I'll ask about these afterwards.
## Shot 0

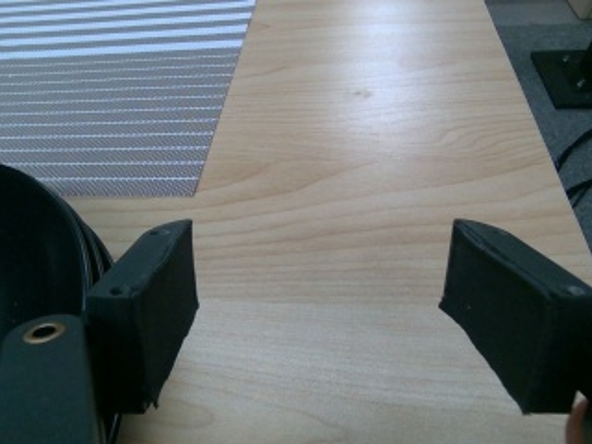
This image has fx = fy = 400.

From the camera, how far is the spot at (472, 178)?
Around 20.5 cm

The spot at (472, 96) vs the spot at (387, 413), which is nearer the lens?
The spot at (387, 413)

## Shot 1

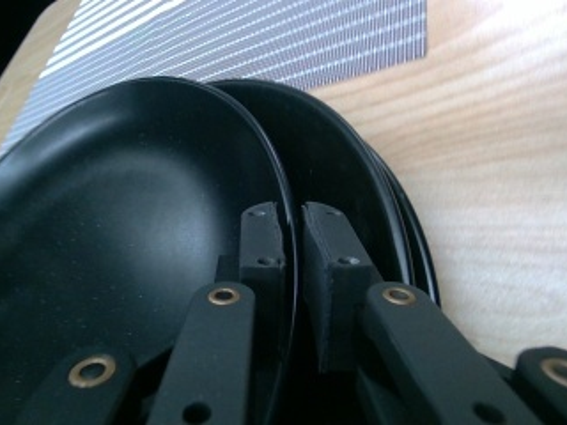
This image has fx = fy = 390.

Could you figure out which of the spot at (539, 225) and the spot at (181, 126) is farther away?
The spot at (181, 126)

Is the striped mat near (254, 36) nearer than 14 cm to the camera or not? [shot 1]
No

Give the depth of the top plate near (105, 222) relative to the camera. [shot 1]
Around 18.5 cm

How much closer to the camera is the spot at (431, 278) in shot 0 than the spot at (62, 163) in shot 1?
2.7 cm

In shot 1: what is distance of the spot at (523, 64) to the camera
Around 14.8 cm

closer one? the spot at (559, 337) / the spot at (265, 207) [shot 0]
The spot at (559, 337)

